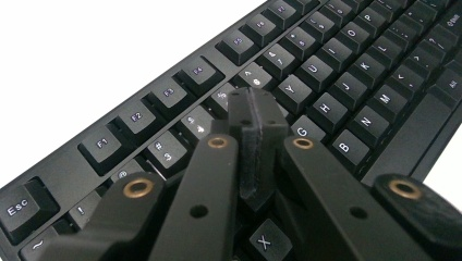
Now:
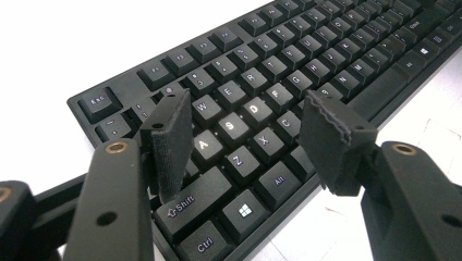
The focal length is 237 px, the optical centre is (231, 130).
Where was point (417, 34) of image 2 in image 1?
[459, 34]
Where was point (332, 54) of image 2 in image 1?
[349, 83]
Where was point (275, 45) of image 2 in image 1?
[269, 78]
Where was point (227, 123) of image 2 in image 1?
hidden
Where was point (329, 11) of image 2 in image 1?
[338, 13]
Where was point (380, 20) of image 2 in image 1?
[407, 18]
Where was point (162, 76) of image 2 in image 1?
[113, 152]
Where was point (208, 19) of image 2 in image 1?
[178, 35]
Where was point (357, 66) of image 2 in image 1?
[384, 97]
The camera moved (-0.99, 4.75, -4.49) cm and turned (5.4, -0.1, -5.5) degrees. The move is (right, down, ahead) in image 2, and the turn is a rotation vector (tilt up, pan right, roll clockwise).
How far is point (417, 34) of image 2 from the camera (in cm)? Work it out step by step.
Same point in image 1: (459, 34)
Lens distortion: small
Corrected for the turn = (459, 34) rotated by (-5.4, 0.1, 5.5) degrees = (460, 80)
Parallax in y = 80 − 34 = 46 px
Pixels from centre = 80 − 130 = -50 px
Depth = (focal length × move down − pixels from centre × move ahead) / parallax = (237 × 4.75 − (-50) × (-4.49)) / 46 = (1125.75 − 224.5) / 46 = 901.25 / 46 = 19.6 cm
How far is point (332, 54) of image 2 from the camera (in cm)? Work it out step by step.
Same point in image 1: (349, 83)
Lens distortion: small
Corrected for the turn = (349, 83) rotated by (-5.4, 0.1, 5.5) degrees = (351, 117)
Parallax in y = 117 − 54 = 63 px
Pixels from centre = 117 − 130 = -13 px
Depth = (focal length × move down − pixels from centre × move ahead) / parallax = (237 × 4.75 − (-13) × (-4.49)) / 63 = (1125.75 − 58.37) / 63 = 1067.38 / 63 = 16.9 cm
